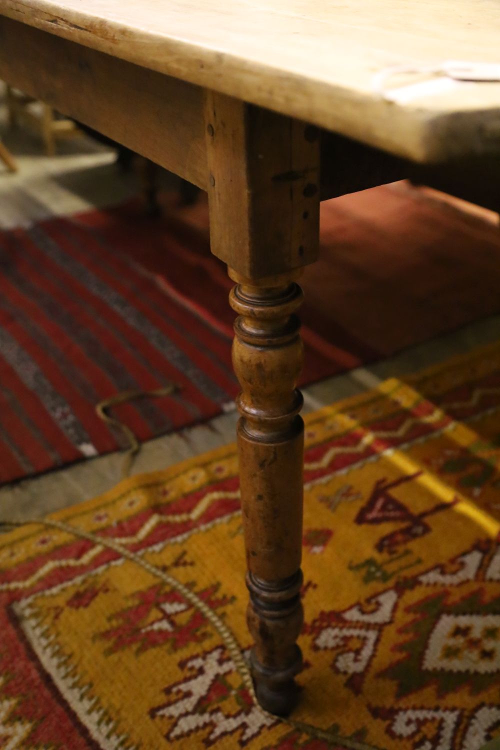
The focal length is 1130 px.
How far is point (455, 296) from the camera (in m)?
2.534
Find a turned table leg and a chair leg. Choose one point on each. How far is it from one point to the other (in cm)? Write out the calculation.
Turned table leg: at (267, 357), depth ≈ 136.9 cm
Chair leg: at (48, 130), depth ≈ 366.4 cm
Difference in the image plane ≈ 103.0 cm
Depth difference = 366.4 − 136.9 = 229.5 cm
Total distance = √(difference in the image plane² + depth difference²) = √(103.0² + 229.5²) = 251.6 cm
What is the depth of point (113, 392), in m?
2.209
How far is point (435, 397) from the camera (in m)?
2.165
